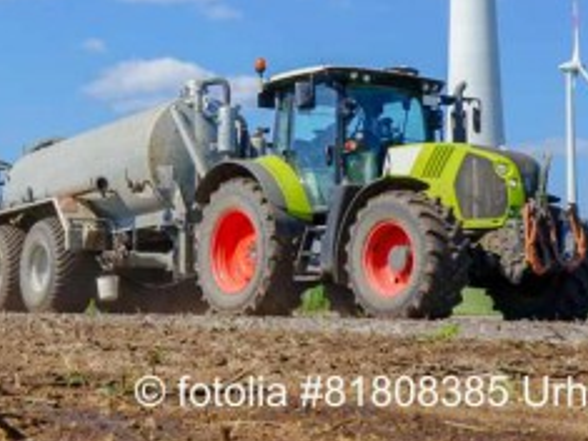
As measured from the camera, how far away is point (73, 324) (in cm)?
1074

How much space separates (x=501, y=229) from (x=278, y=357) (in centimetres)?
501

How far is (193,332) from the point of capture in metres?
9.14

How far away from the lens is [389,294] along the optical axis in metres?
11.4

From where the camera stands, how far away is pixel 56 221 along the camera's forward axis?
1670cm

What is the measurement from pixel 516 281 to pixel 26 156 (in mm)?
10154

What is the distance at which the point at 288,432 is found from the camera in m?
4.20

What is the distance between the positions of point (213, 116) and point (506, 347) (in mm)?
8279

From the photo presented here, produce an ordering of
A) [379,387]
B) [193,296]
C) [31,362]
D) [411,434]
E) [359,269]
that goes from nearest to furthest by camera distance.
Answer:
[411,434], [379,387], [31,362], [359,269], [193,296]

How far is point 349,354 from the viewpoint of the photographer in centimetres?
690

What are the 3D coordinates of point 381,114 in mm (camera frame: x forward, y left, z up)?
(12880, -906, 1113)

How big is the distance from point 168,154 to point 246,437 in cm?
1104

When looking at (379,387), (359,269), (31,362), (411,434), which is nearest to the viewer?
(411,434)

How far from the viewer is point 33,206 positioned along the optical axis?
1730 centimetres

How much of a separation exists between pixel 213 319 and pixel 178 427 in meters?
7.37

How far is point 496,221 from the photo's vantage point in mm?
11374

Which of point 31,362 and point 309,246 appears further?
point 309,246

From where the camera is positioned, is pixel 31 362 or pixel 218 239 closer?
pixel 31 362

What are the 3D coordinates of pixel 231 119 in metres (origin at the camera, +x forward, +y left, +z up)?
(14.73, 0.76, 1.22)

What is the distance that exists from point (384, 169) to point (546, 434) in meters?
8.36

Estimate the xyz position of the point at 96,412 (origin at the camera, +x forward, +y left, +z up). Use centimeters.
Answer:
(457, 74, -72)

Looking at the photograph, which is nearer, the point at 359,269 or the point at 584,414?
the point at 584,414

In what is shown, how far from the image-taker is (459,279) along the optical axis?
10831mm
